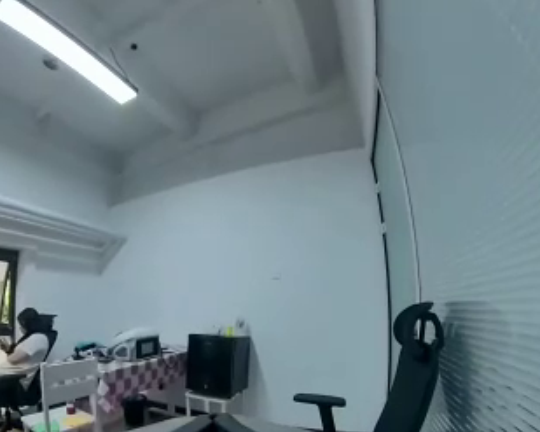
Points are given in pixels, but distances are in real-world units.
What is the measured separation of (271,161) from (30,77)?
2.626m

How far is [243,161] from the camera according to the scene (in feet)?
9.356

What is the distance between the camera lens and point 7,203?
5.296 ft

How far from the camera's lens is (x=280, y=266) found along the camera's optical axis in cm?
232.6

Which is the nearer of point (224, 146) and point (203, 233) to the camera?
point (203, 233)

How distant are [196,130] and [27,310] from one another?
271.4cm

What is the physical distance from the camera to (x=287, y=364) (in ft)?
6.623

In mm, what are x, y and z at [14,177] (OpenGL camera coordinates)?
(-2568, 577, -2018)

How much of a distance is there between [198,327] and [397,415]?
6.775ft

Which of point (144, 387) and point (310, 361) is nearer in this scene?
point (144, 387)

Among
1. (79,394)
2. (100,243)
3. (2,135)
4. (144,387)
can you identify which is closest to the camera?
(79,394)

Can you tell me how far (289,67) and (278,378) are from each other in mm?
3104

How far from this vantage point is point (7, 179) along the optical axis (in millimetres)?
1936

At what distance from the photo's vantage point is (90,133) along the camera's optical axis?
2.963 metres

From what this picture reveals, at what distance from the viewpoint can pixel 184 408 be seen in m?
2.022

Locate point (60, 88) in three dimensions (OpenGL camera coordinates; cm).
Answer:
(-208.5, 149.4, -222.7)

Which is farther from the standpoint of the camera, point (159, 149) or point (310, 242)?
point (159, 149)

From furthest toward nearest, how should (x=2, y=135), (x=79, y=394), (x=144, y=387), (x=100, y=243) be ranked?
(x=100, y=243) > (x=2, y=135) > (x=144, y=387) > (x=79, y=394)

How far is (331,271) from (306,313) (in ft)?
1.344

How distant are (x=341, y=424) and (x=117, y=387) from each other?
179.3cm

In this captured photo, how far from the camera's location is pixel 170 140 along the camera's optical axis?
10.867 feet

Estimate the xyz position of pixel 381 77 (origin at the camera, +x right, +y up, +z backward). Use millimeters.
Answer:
(613, 762, -1411)

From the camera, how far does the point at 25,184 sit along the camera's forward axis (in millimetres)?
2127
